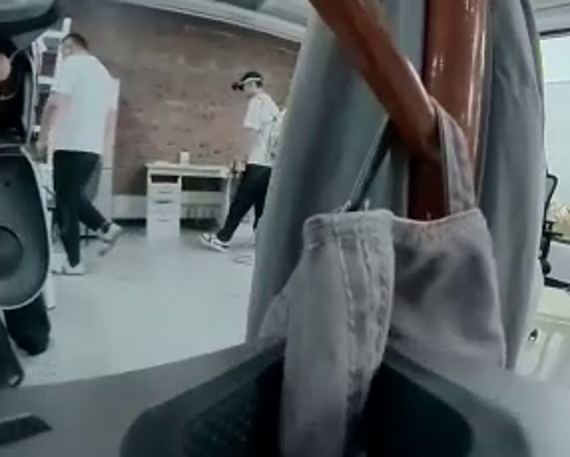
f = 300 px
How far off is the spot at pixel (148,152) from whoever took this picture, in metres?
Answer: 3.445 metres
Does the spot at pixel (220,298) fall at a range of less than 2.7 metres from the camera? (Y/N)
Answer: Y
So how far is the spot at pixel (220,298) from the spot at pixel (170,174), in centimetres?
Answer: 187.2 centimetres
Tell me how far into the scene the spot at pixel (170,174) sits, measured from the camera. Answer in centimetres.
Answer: 331.8 centimetres
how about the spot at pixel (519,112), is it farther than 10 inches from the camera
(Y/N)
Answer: N
